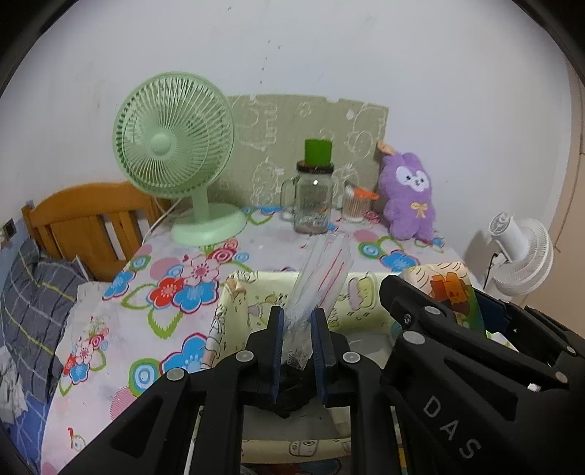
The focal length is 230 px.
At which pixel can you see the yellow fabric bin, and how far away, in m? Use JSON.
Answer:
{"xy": [234, 303], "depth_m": 0.193}

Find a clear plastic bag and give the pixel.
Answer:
(322, 278)

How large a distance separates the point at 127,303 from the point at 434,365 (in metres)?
0.38

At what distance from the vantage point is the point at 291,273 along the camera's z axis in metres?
0.20

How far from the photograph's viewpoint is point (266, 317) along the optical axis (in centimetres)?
22.6

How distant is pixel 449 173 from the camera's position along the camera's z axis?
1.657 ft

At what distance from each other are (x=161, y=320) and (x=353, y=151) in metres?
0.52

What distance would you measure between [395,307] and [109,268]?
0.90 metres

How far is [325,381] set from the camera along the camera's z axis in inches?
2.58

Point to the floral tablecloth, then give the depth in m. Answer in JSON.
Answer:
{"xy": [165, 292], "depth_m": 0.304}

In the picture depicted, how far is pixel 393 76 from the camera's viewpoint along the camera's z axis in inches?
14.43

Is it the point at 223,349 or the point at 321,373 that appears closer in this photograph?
the point at 321,373

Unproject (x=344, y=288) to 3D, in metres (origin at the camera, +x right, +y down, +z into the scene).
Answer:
(0.047, 0.032, 0.210)

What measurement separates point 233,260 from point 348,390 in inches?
13.37

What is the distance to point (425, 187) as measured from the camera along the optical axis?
432mm

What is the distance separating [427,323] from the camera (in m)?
0.07

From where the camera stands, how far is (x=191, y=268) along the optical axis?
0.35 m

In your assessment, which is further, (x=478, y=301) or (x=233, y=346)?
(x=233, y=346)

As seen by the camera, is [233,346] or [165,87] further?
[165,87]

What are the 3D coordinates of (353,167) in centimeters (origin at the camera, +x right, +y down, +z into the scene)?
(14.5, -21.6, 51.2)
